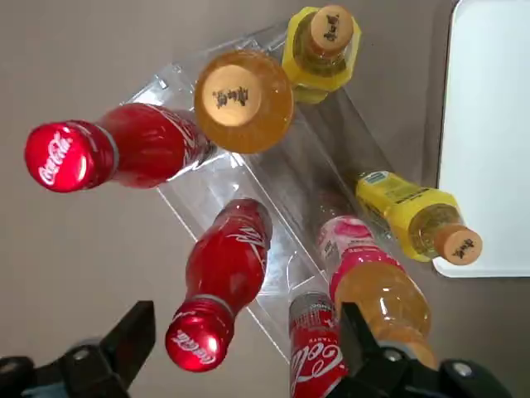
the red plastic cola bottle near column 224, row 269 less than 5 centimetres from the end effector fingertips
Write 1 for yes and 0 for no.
1
